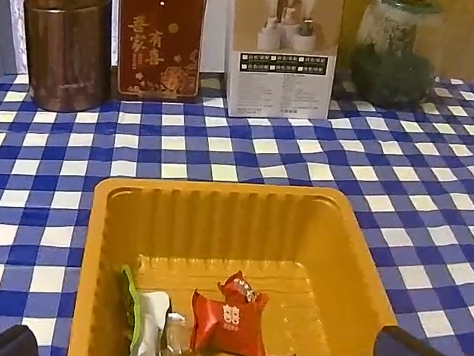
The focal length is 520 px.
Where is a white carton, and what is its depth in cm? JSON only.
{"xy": [282, 38], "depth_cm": 60.3}
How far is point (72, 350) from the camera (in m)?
0.30
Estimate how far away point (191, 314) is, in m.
0.41
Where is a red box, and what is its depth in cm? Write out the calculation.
Pixel: (162, 41)
Edge pixels: (118, 38), (201, 41)
Span in the image = sqrt((201 - 118)^2 + (41 - 38)^2) = 83 px
Real span ≈ 10.7 cm
Distance from the camera = focal length * real span / span in the image = 520 * 10.7 / 83 = 67.0 cm
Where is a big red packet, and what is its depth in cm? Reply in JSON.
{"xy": [227, 320], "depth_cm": 36.8}
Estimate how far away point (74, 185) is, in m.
0.53
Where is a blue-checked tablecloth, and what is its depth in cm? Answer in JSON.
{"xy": [461, 217], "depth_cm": 52.7}
